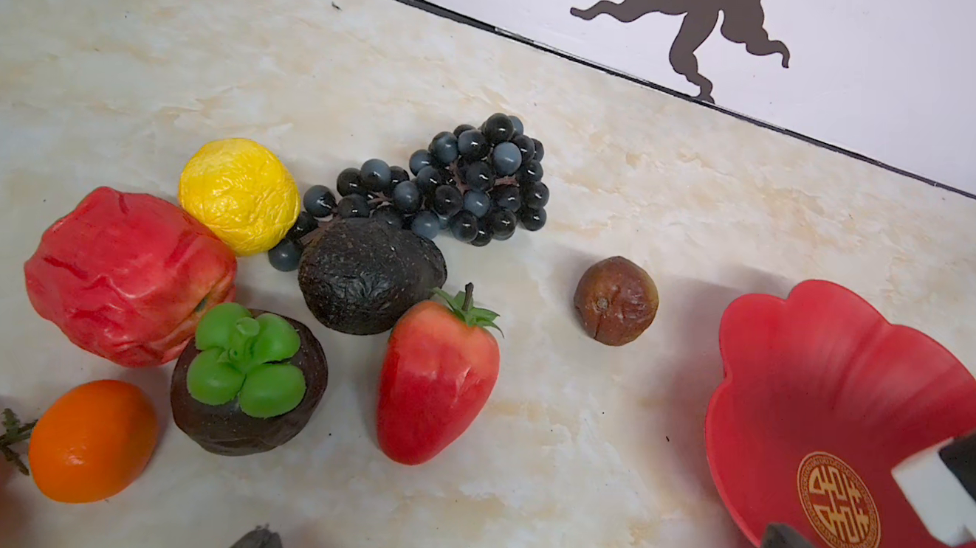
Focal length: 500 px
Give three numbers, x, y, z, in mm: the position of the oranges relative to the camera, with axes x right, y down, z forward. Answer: [-158, 58, 186]
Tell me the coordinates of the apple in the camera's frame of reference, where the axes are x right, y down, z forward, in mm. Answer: [-152, -1, 196]
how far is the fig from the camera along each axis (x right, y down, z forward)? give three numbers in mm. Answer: [62, 11, 298]
